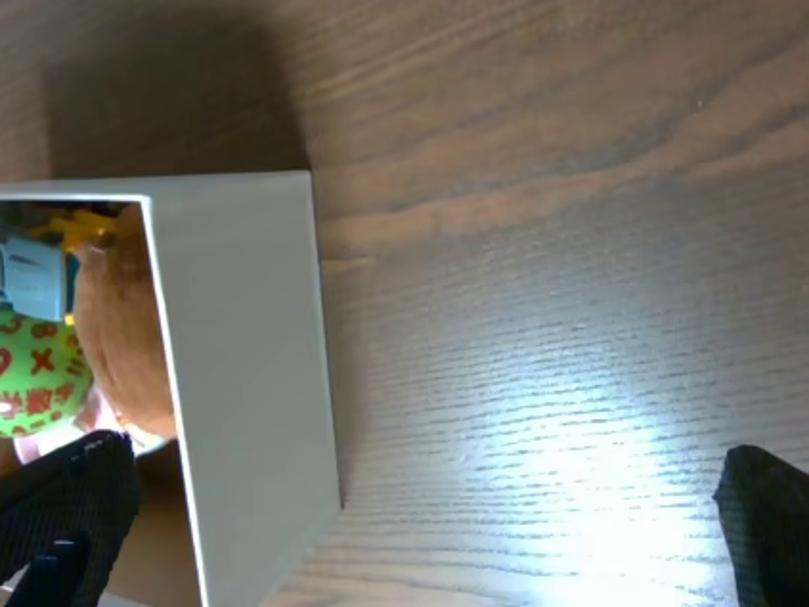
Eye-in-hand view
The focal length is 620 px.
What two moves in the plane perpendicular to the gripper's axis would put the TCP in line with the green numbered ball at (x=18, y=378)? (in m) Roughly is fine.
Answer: It's 0.19 m to the left and 0.10 m down.
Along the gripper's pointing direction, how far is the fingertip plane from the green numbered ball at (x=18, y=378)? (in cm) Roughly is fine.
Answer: Estimated 17 cm.
